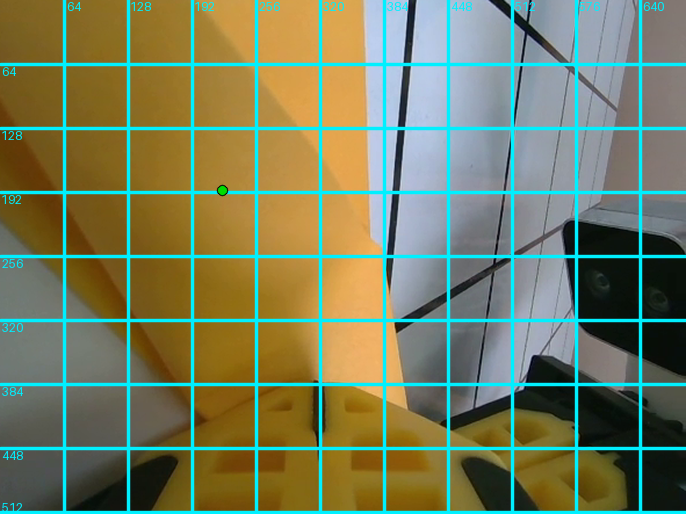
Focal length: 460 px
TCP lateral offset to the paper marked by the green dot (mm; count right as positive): -14
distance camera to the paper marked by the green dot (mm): 67
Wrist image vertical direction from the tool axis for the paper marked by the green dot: up
